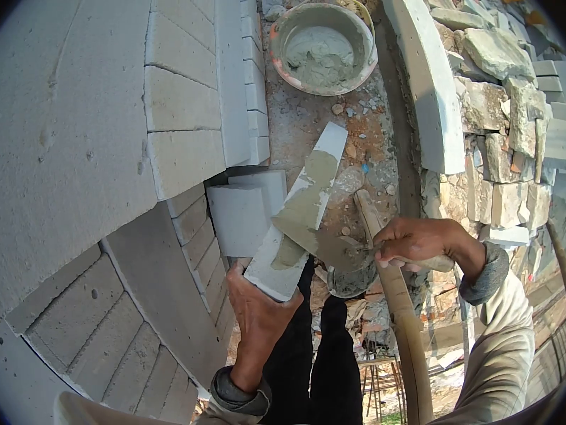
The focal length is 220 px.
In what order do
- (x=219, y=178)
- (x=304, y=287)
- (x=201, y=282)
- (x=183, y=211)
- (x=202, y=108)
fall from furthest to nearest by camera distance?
(x=219, y=178) > (x=304, y=287) > (x=201, y=282) > (x=183, y=211) > (x=202, y=108)

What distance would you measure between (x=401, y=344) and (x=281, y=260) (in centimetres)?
35.0

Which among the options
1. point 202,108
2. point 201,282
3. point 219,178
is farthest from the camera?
point 219,178

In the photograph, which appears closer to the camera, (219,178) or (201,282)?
(201,282)

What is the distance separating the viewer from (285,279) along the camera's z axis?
301mm

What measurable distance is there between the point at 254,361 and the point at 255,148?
490 mm

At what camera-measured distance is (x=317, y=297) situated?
1.03 meters

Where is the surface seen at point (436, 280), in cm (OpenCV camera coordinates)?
(90.1, 39.0, 99.5)

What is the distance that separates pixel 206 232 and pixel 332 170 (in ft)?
1.30

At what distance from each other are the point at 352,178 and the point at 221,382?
77.3 centimetres

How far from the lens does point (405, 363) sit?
329mm

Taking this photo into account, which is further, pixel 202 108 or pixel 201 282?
pixel 201 282

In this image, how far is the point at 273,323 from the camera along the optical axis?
28.1 centimetres

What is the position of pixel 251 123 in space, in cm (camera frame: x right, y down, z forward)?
(-8.1, -23.4, 53.5)

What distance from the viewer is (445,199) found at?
0.79 meters

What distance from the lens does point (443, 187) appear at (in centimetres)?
77.6

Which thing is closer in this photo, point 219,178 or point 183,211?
point 183,211

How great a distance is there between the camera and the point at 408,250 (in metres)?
0.24

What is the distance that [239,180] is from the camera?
76.4cm

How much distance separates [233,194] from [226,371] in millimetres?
534

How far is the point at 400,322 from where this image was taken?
1.305 feet

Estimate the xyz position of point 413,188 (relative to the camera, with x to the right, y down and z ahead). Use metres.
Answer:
(0.452, -0.085, 0.652)

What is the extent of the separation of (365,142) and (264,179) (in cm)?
41.1
